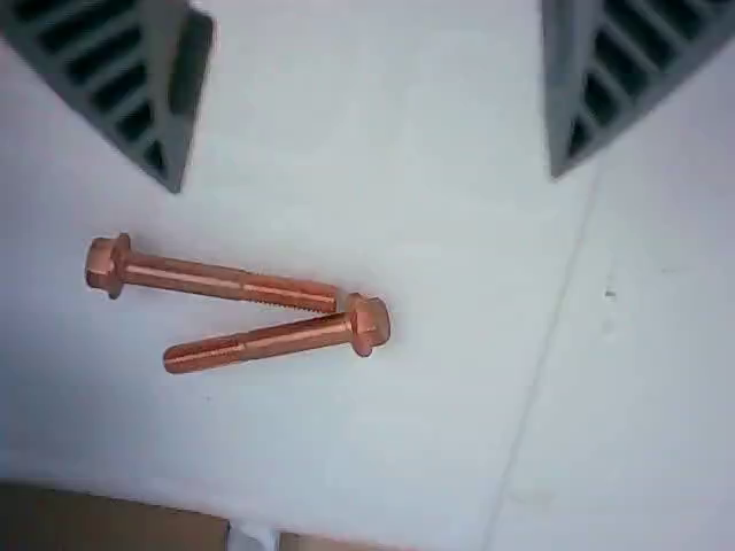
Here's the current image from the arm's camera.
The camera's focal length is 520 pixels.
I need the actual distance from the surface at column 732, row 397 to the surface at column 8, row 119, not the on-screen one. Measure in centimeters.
roughly 21.2 centimeters
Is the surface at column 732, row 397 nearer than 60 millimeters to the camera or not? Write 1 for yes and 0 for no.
0
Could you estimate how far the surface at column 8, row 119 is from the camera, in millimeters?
Somewhere near 141 millimeters.
